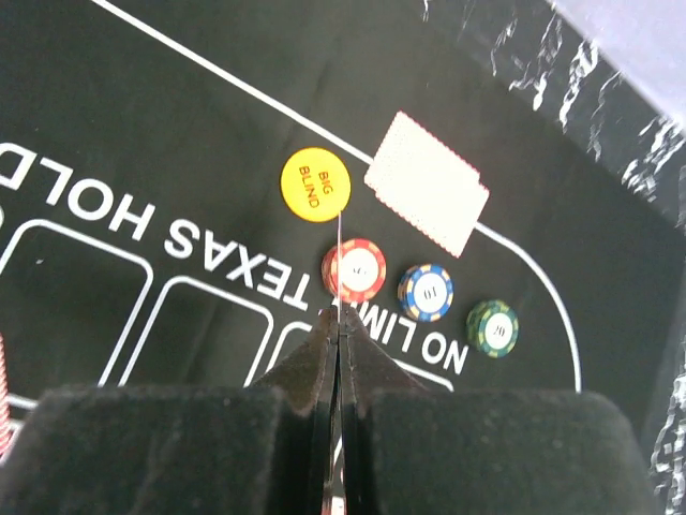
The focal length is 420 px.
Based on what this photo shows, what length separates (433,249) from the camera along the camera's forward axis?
32.4 cm

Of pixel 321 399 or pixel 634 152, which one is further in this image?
pixel 634 152

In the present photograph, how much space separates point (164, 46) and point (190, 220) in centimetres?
10.5

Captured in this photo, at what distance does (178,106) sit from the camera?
25.2 cm

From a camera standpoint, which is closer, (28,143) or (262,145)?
(28,143)

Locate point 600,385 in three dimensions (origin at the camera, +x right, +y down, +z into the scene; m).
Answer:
(0.249, 0.120, 0.403)

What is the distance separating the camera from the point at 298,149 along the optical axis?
28.1 cm

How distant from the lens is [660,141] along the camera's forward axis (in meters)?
0.440

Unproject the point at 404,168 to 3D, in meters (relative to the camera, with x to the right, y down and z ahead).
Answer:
(0.046, -0.069, 0.314)

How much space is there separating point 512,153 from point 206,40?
0.254 m

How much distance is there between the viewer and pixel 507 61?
0.356 m

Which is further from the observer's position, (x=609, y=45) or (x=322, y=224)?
(x=609, y=45)

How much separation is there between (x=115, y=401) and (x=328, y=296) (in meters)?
0.257

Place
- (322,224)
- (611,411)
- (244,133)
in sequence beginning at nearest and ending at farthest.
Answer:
(611,411), (244,133), (322,224)

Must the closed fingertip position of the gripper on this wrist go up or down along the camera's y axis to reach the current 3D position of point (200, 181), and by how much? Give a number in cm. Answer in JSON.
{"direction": "up", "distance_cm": 6.9}

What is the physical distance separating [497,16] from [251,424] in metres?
0.412

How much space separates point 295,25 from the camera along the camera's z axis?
0.922 feet

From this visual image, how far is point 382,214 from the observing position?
0.307 meters

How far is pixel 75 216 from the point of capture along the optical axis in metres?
0.230

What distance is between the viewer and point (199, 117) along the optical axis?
25.7cm

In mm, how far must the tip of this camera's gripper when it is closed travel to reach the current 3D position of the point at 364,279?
131

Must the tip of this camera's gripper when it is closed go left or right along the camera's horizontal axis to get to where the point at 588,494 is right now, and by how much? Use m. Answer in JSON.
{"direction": "right", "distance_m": 0.019}

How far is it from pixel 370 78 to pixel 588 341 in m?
0.312

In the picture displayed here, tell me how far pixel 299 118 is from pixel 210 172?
0.070m

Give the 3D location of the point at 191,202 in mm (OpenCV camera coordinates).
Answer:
(-92, -36, 255)

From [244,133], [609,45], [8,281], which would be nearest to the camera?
[8,281]

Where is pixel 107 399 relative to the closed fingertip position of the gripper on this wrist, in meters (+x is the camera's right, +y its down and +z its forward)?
(-0.017, -0.009, -0.116)
